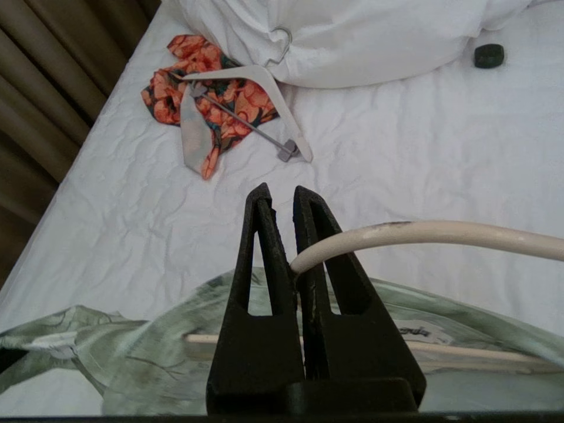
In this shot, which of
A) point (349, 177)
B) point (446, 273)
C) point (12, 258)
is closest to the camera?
point (446, 273)

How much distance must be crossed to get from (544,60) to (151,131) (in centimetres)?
90.5

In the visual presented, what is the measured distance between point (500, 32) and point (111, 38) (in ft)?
5.27

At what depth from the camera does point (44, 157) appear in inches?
59.20

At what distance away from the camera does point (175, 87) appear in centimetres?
97.0

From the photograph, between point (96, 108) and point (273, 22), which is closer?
point (273, 22)

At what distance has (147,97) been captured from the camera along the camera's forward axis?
0.98 m

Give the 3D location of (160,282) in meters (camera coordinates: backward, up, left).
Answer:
(-0.763, -0.147, 0.250)

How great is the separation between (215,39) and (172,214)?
0.48 metres

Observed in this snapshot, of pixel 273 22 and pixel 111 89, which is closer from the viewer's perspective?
pixel 273 22

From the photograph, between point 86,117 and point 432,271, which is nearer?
point 432,271

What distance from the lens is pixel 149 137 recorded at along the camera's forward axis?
3.174 ft

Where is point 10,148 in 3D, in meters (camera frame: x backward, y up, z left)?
(-1.542, 0.272, 1.168)

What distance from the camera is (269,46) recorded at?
86.4cm

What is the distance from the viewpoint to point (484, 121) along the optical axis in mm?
765

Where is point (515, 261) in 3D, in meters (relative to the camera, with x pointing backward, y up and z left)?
(-0.628, -0.080, -0.375)

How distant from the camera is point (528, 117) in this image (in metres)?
0.75

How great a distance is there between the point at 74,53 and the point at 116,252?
1179mm

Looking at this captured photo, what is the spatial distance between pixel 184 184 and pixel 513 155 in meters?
0.67

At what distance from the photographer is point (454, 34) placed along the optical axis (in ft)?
2.52

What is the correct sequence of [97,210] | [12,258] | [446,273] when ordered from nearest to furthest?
[446,273]
[97,210]
[12,258]

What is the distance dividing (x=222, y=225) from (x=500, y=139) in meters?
0.57

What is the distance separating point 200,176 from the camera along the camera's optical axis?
2.848ft
